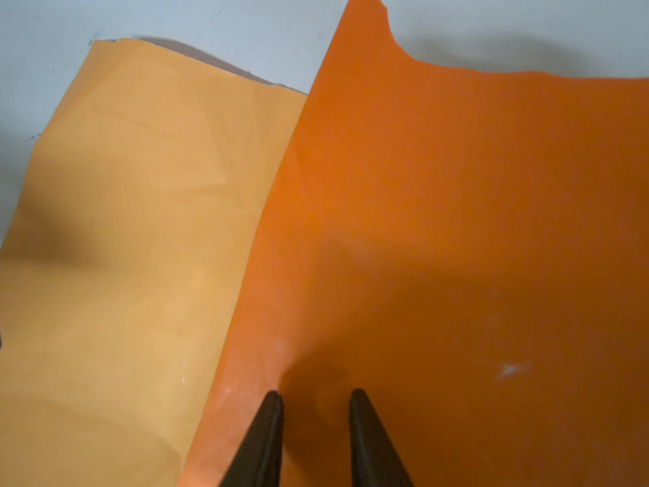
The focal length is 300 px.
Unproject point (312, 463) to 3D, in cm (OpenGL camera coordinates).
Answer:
(-0.4, -6.1, -8.9)

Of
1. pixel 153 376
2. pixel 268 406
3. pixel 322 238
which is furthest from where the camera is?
pixel 153 376

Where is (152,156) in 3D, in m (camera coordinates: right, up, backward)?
(-0.105, 0.050, -0.177)

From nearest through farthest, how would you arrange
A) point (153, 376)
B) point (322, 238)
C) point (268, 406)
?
point (268, 406)
point (322, 238)
point (153, 376)

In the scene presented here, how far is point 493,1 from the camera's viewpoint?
174 mm

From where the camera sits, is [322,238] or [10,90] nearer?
[322,238]

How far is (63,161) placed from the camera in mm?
179

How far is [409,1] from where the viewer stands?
17.6 centimetres

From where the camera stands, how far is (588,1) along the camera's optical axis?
17.2cm

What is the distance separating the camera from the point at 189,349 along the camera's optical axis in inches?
6.65

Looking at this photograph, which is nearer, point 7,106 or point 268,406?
point 268,406

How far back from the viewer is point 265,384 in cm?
9.6

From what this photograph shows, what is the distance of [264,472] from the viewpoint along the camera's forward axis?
0.066 m

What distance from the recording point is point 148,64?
0.182 metres

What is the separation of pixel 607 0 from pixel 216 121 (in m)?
0.234

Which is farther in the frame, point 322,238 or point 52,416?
point 52,416

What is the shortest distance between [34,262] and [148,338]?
0.085 m

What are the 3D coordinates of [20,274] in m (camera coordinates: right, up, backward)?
(-0.186, -0.018, -0.176)

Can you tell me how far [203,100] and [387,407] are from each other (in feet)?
0.592

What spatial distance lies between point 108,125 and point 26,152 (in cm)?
5.7

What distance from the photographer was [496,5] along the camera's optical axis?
0.571 ft

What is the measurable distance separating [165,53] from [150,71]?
1.4cm

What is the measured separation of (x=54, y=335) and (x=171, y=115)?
142 mm
